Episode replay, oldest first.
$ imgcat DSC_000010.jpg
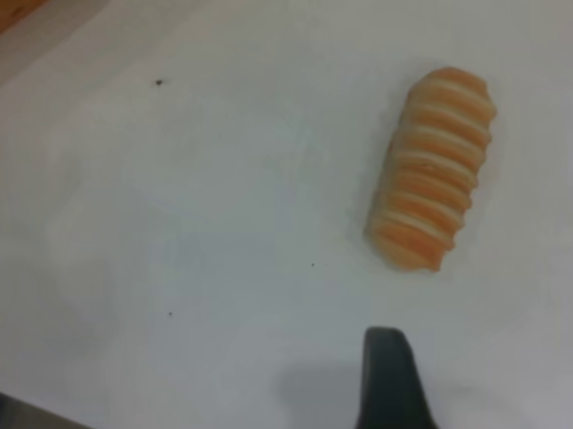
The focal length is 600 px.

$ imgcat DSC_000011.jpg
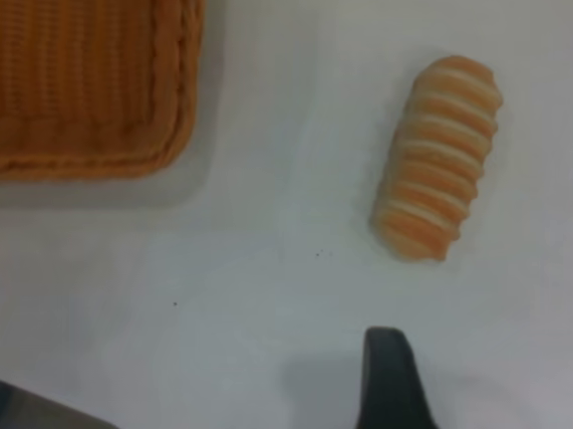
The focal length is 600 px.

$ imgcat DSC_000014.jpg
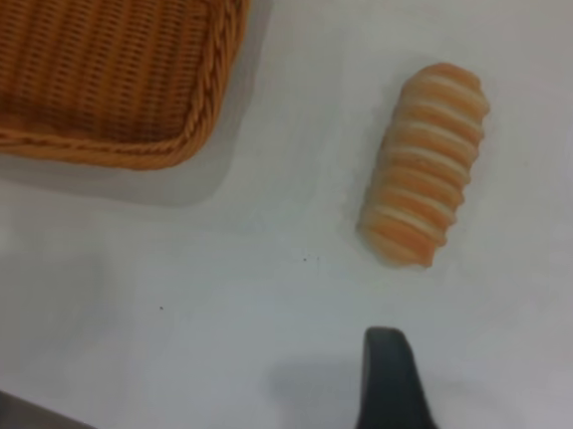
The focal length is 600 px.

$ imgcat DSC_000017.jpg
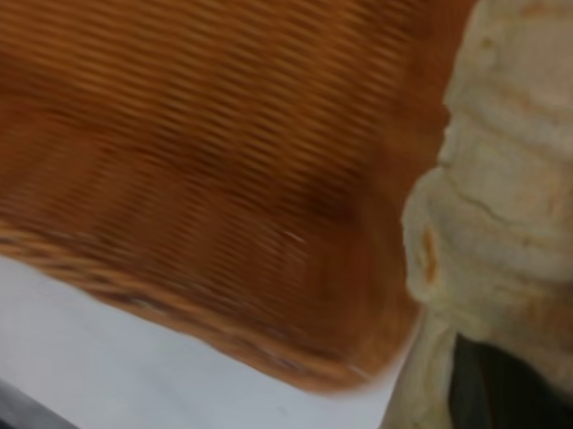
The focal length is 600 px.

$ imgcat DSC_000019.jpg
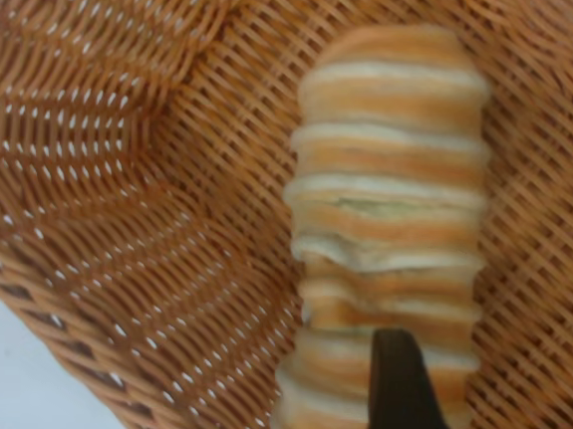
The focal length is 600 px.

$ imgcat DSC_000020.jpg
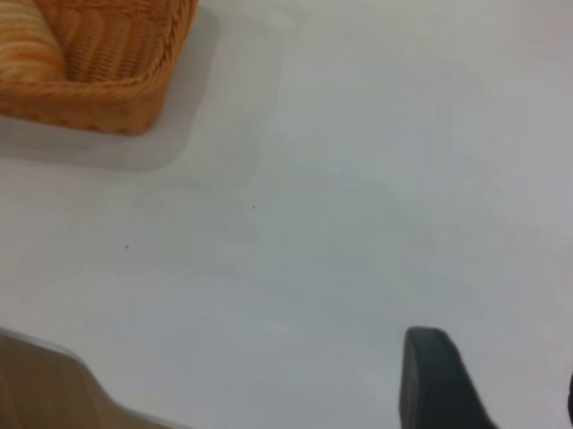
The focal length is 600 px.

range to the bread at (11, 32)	46.0 cm
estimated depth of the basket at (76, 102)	42.6 cm
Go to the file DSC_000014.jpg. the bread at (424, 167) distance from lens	40.0 cm
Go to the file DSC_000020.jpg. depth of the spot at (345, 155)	51.8 cm
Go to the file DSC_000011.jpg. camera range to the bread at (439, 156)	39.8 cm
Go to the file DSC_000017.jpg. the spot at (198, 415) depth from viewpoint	35.2 cm
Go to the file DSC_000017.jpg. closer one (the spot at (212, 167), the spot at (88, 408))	the spot at (212, 167)
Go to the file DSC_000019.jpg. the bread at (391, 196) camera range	18.1 cm
